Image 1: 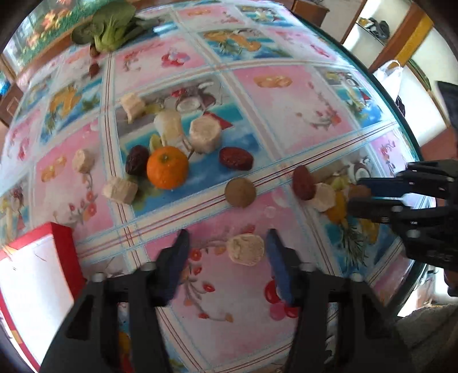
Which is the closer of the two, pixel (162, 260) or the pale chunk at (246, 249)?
Closer: pixel (162, 260)

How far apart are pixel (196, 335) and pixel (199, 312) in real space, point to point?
Approximately 2.3 cm.

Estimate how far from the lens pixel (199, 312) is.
I'd estimate 11.2 cm.

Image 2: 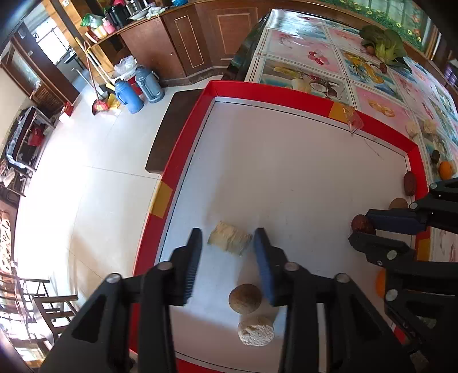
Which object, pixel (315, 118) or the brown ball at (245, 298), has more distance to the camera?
The farther one is pixel (315, 118).

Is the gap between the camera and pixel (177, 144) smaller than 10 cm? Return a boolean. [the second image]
false

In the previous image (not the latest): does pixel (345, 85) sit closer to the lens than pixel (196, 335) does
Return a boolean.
false

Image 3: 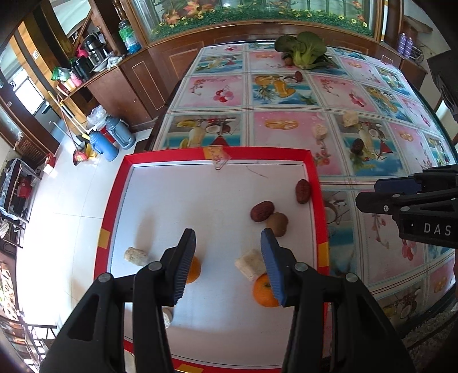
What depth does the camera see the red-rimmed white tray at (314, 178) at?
18.7 cm or so.

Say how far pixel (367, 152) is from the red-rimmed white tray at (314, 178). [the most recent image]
Roughly 13.5 cm.

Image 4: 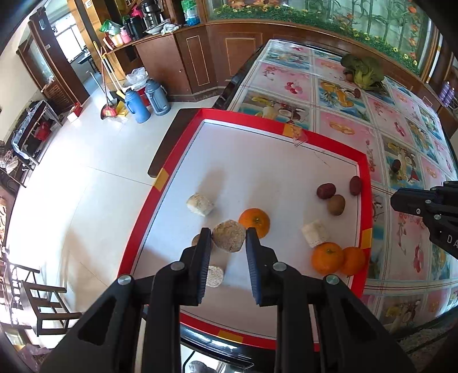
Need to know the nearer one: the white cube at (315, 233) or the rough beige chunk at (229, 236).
The rough beige chunk is nearer the lens.

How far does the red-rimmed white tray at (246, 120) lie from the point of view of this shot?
Looks like 23.9 cm.

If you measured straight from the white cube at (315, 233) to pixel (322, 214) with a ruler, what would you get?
My estimate is 4.3 cm.

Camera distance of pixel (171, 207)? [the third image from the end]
13.8 cm or so.

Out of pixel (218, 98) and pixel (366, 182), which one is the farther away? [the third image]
I think pixel (218, 98).

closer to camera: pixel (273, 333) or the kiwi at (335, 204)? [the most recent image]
The closer one is pixel (273, 333).

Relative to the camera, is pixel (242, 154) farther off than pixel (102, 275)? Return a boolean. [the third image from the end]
false

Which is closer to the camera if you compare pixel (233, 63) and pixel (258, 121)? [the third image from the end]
Pixel (258, 121), it seems.

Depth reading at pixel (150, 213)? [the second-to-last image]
Close to 21.2 cm.

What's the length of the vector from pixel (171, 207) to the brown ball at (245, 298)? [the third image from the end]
Roughly 8.9 cm.

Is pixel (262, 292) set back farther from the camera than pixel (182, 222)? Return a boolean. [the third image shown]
false

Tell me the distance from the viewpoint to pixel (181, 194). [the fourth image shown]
Maybe 21.4 cm.

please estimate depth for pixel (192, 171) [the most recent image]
Estimated at 22.7 cm.

